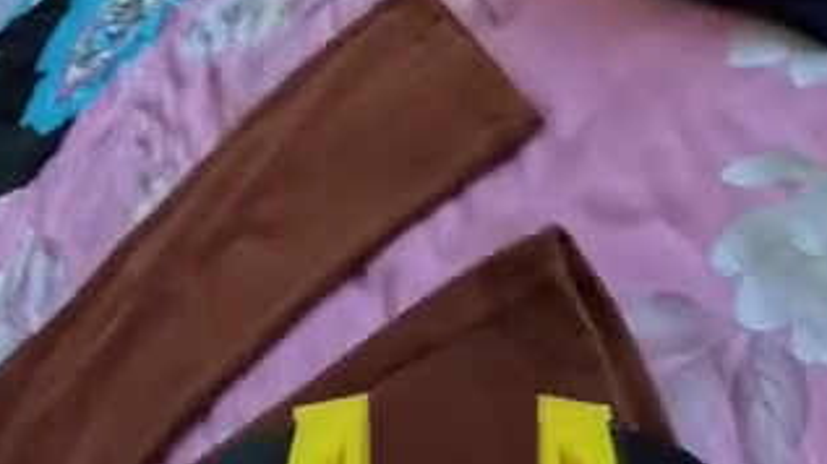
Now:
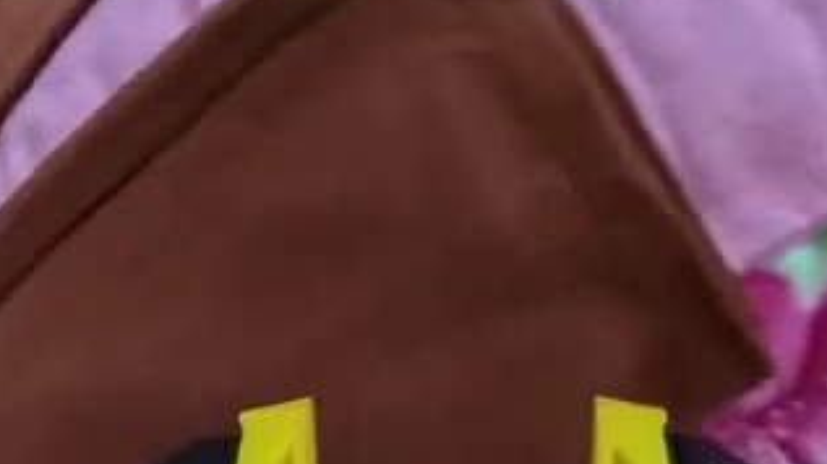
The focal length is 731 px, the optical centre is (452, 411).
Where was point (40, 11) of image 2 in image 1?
[259, 296]
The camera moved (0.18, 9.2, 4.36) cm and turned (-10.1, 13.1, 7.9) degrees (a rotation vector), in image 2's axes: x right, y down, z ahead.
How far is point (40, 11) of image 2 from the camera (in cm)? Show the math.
Same point in image 1: (259, 296)
Lens distortion: too large to triangulate
Depth by eye: about 30.2 cm
